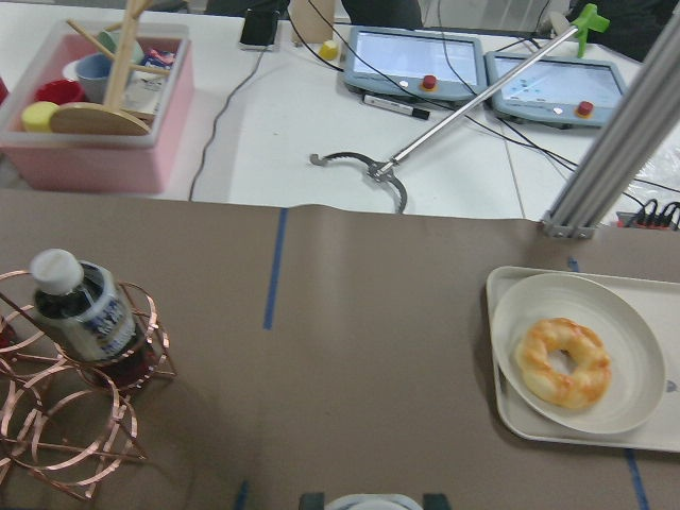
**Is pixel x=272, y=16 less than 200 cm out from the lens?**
Yes.

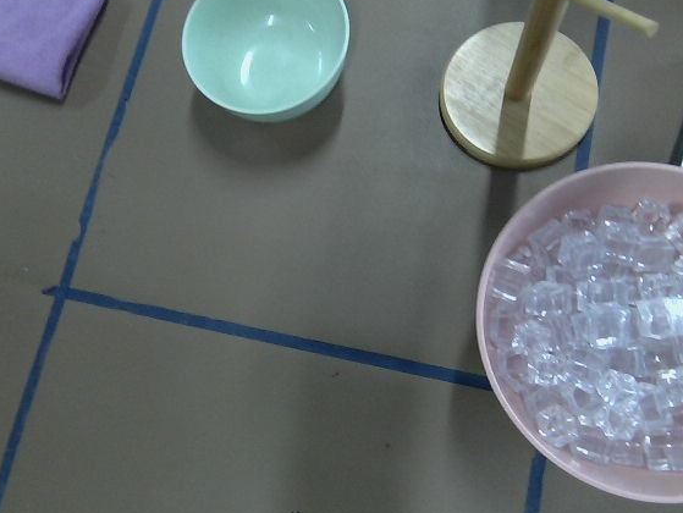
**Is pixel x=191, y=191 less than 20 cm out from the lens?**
No.

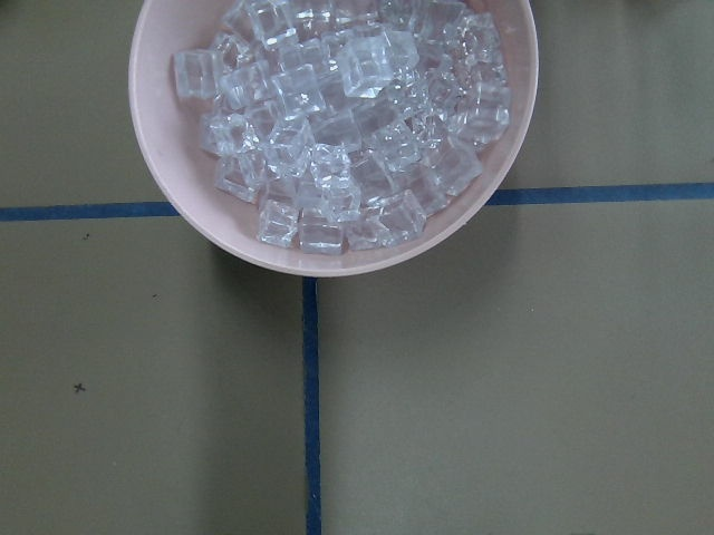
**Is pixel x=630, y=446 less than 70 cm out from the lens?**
Yes.

